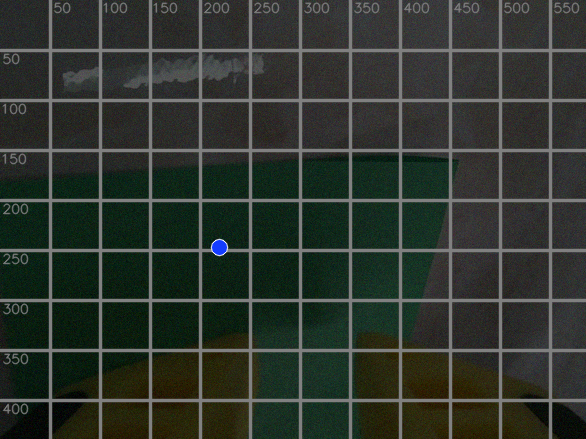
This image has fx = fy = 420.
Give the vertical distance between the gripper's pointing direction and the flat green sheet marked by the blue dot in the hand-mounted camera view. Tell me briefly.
A correction of 2.9 cm up.
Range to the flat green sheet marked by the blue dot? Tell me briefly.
Approximately 7.9 cm.
